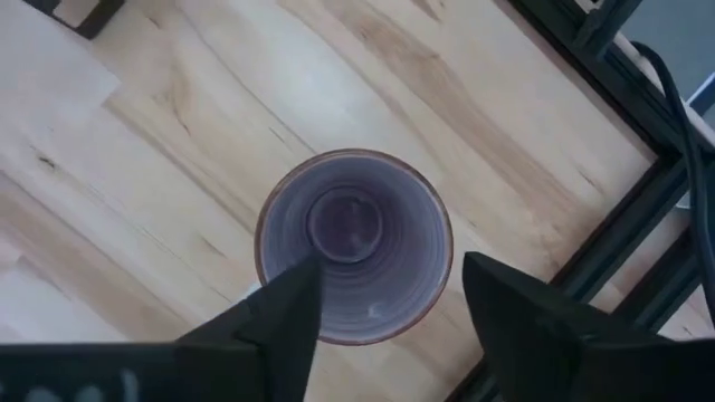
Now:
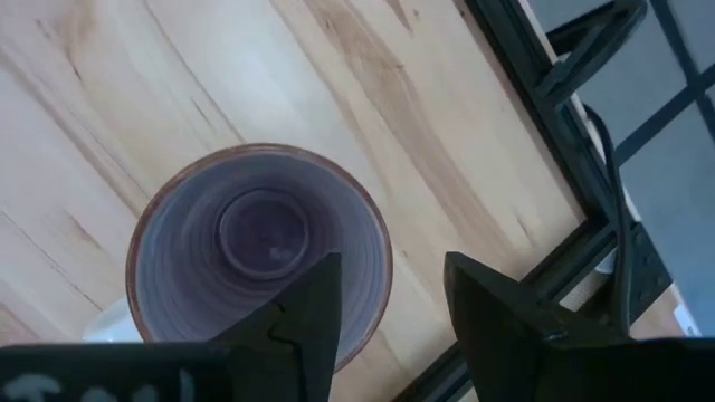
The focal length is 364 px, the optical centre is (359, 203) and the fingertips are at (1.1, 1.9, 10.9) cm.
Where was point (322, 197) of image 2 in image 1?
[385, 186]
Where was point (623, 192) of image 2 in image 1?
[691, 120]
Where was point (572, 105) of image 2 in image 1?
[617, 48]
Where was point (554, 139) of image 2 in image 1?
[605, 86]
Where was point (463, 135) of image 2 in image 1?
[508, 104]
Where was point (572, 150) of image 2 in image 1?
[627, 93]
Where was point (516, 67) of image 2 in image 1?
[550, 26]
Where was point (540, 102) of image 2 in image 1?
[581, 54]
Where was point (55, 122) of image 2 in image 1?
[176, 166]
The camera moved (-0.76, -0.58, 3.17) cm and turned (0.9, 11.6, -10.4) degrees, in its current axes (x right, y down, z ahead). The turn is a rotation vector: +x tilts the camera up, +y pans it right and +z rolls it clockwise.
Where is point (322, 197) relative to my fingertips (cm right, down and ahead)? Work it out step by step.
In image 1: (385, 186)
Lens distortion: small
With the camera's turn undone = (385, 186) rotated by (-0.9, -11.6, 10.4) degrees = (314, 190)
Disparity in x = 314 - 322 = -8 px, too small to triangulate
Depth ≈ 16.5 cm
Right of the camera = (x - centre x) · depth / focal length = (322 - 359) · 16.5 / 364 = -1.7 cm
Down from the camera = (y - centre y) · depth / focal length = (197 - 203) · 16.5 / 364 = -0.3 cm
From the fingertips = (right, down, depth) - fingertips = (-1.7, -0.3, 16.5) - (1.1, 1.9, 10.9) = (-2.8, -2.2, 5.6) cm
Would the fingertips close on that exact spot? no
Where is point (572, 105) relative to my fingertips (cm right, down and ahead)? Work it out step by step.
In image 1: (617, 48)
Lens distortion: small
With the camera's turn undone = (617, 48) rotated by (-0.9, -11.6, 10.4) degrees = (538, 109)
Disparity in x = 538 - 572 = -34 px
Pixels from centre = 538 - 359 = 179 px
Depth = (focal length · move right - pixels from centre · move ahead) / disparity = (364 · (-0.76) - 179 · 3.17) / (-34) = (-276.64 - 567.43) / (-34) = -844.07 / (-34) = 24.8 cm
Right of the camera ≈ 14.7 cm
Down from the camera ≈ -6.7 cm
From the fingertips = (right, down, depth) - fingertips = (14.7, -6.7, 24.8) - (1.1, 1.9, 10.9) = (13.6, -8.6, 13.9) cm
Would the fingertips close on that exact spot? no
